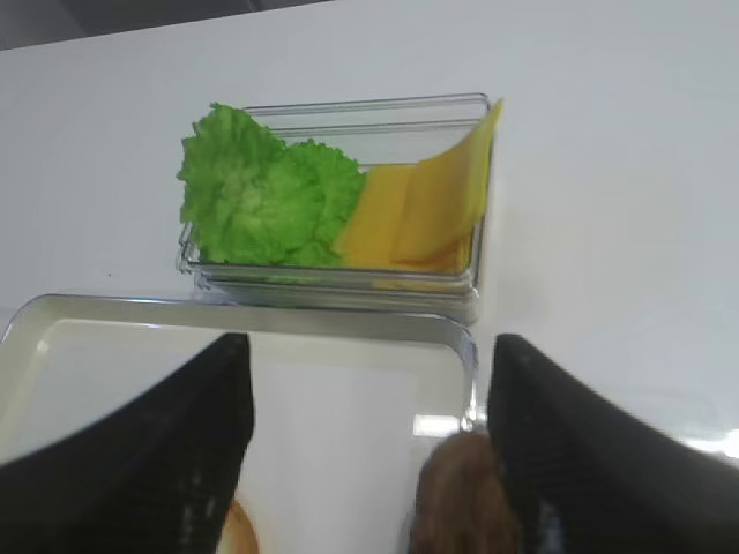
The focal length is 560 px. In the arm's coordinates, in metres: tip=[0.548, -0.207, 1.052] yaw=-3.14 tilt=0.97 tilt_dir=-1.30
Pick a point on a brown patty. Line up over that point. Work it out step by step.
Brown patty: at (462, 501)
Going straight down, the gripper lands at: (497, 490)
Error right in the picture ≈ -0.015 m
Error up in the picture ≈ -0.005 m
Picture right, in the arm's axes = (cos(yaw), sin(yaw)) = (cos(-3.14), sin(-3.14)) = (-1.000, -0.002)
Picture up, in the arm's axes = (-sin(yaw), cos(yaw)) = (0.002, -1.000)
Move = error right × picture right + error up × picture up = -0.015 × (-1.000, -0.002) + (-0.005) × (0.002, -1.000) = (0.015, 0.005) m
Goal = tip + move = (0.548, -0.207) + (0.015, 0.005) = (0.563, -0.202) m
Distance to move = √(0.015² + 0.005²) = 0.016 m
Already lined up (within 0.02 m)? 0.016 < 0.02, so yes
